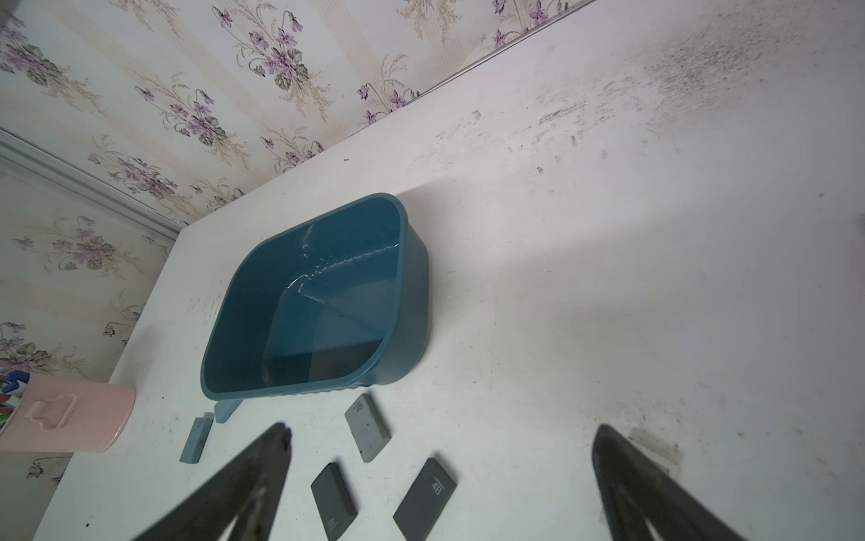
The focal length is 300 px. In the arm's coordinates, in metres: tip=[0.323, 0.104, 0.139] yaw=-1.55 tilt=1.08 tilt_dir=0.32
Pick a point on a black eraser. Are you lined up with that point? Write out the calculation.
Black eraser: pixel (430, 491)
Where the gripper would land, going straight down: (535, 454)
Offset right in the image ≈ -0.073 m
Offset up in the image ≈ -0.021 m
Image right, in the arm's axes = (cos(yaw), sin(yaw)) = (cos(-1.55), sin(-1.55)) = (0.021, -1.000)
Image up, in the arm's axes = (-sin(yaw), cos(yaw)) = (1.000, 0.021)
Move = offset right × image right + offset up × image up = -0.073 × (0.021, -1.000) + (-0.021) × (1.000, 0.021) = (-0.023, 0.073) m
New position = tip + move = (0.323, 0.104) + (-0.023, 0.073) = (0.300, 0.177) m
Length of the move = √((-0.023)² + 0.073²) = 0.077 m
Lined up (within 0.02 m)? 0.077 ≥ 0.02, so no
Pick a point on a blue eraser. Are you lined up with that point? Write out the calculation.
Blue eraser: pixel (226, 410)
Where the gripper would land, going straight down: (535, 454)
Offset right in the image ≈ -0.347 m
Offset up in the image ≈ 0.041 m
Image right, in the arm's axes = (cos(yaw), sin(yaw)) = (cos(-1.55), sin(-1.55)) = (0.021, -1.000)
Image up, in the arm's axes = (-sin(yaw), cos(yaw)) = (1.000, 0.021)
Move = offset right × image right + offset up × image up = -0.347 × (0.021, -1.000) + 0.041 × (1.000, 0.021) = (0.034, 0.348) m
New position = tip + move = (0.323, 0.104) + (0.034, 0.348) = (0.357, 0.452) m
Length of the move = √(0.034² + 0.348²) = 0.350 m
Lined up (within 0.02 m)? 0.350 ≥ 0.02, so no
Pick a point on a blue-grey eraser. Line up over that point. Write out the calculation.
Blue-grey eraser: pixel (202, 423)
Where the gripper would land, going straight down: (535, 454)
Offset right in the image ≈ -0.388 m
Offset up in the image ≈ 0.029 m
Image right, in the arm's axes = (cos(yaw), sin(yaw)) = (cos(-1.55), sin(-1.55)) = (0.021, -1.000)
Image up, in the arm's axes = (-sin(yaw), cos(yaw)) = (1.000, 0.021)
Move = offset right × image right + offset up × image up = -0.388 × (0.021, -1.000) + 0.029 × (1.000, 0.021) = (0.021, 0.389) m
New position = tip + move = (0.323, 0.104) + (0.021, 0.389) = (0.344, 0.493) m
Length of the move = √(0.021² + 0.389²) = 0.390 m
Lined up to begin with (within 0.02 m)? 0.390 ≥ 0.02, so no
